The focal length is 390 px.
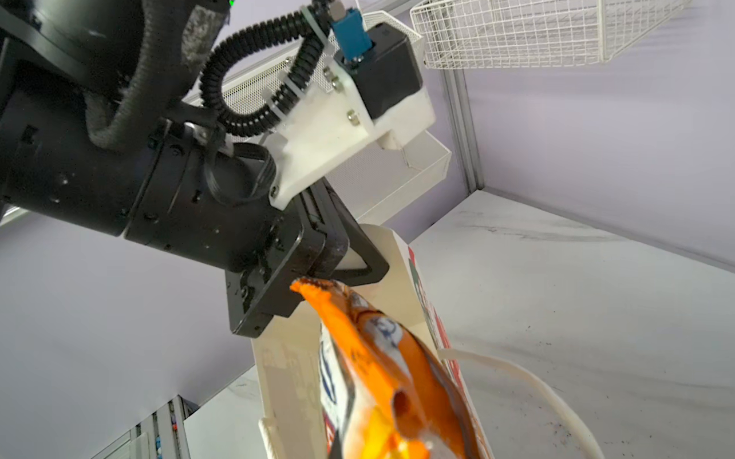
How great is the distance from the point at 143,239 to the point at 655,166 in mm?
637

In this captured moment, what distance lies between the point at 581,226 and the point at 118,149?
69.5 cm

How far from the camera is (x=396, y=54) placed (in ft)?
0.55

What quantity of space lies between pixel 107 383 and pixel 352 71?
68.9 cm

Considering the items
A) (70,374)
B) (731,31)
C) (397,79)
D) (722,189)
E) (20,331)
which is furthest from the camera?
(70,374)

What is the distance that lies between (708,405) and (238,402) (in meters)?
0.61

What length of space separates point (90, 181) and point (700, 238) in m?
0.70

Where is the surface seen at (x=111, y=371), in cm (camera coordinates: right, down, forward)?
(-42.0, 21.8, 62.1)

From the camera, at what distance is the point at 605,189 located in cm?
63.7

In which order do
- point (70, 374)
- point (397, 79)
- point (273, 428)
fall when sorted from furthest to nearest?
point (70, 374) → point (273, 428) → point (397, 79)

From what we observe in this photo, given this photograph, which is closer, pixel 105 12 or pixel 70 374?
pixel 105 12

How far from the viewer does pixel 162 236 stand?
168mm

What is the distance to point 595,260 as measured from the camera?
0.60 metres

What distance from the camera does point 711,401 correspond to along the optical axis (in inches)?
16.26

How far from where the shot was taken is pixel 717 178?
1.627 ft

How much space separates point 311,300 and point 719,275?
63.0cm

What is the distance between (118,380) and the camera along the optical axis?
63.1cm

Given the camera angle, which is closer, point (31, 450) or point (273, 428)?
point (273, 428)

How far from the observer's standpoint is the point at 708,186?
1.675 feet

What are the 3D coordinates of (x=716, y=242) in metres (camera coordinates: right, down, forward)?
(0.473, 0.016, 0.536)

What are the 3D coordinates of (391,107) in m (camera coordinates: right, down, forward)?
(0.011, -0.054, 0.181)

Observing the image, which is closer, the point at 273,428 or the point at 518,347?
the point at 273,428

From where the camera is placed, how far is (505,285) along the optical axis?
0.62 m
